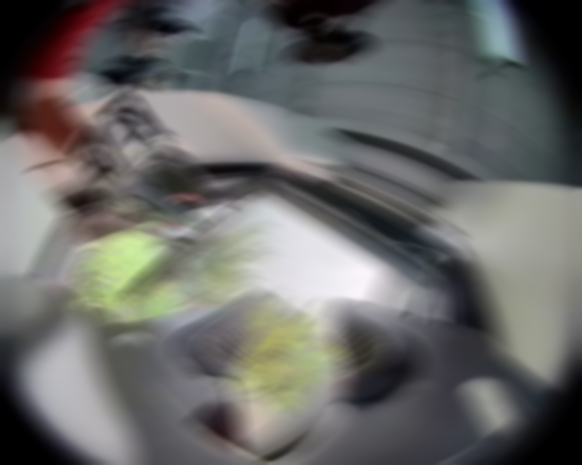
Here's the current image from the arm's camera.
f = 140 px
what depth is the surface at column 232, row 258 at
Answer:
43.4 centimetres
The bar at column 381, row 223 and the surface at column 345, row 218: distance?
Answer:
10.4 centimetres
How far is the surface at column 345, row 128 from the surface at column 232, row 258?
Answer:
133.2 centimetres
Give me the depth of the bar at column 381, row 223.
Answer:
33.7 centimetres
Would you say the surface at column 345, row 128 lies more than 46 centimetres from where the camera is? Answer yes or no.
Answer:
yes
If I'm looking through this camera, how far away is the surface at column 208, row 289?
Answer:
37.1 centimetres
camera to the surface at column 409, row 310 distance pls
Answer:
24.0 centimetres
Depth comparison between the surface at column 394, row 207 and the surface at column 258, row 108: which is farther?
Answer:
the surface at column 394, row 207
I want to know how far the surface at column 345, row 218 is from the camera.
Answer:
39.7 centimetres
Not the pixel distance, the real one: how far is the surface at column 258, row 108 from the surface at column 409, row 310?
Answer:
76.5 centimetres
